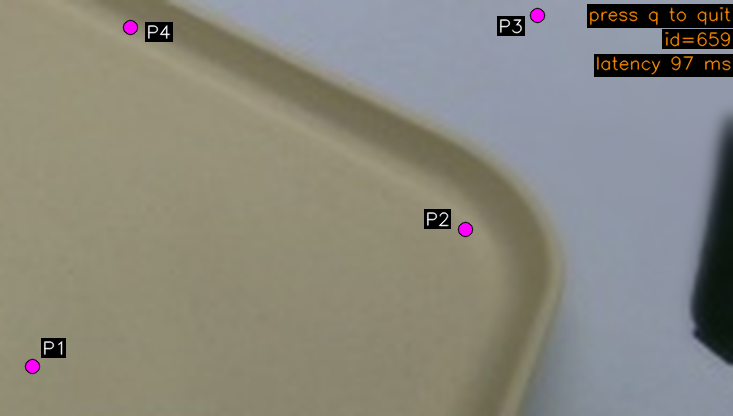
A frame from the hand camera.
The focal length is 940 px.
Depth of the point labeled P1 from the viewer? roughly 0.160 m
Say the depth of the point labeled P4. roughly 0.229 m
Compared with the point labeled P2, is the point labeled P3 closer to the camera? no
